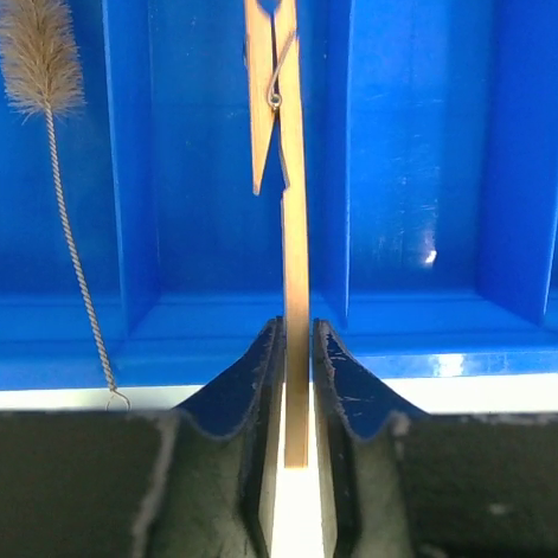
tcp to the blue bin at column 527, row 167 along the approach axis, how far
[mm]
Answer: Depth-wise, along the approach, the blue bin at column 527, row 167 lies in front of the fingers by 78 mm.
which way to nudge the arm for the blue bin at column 527, row 167, left or right
Answer: Relative to the end effector, the blue bin at column 527, row 167 falls on the right.
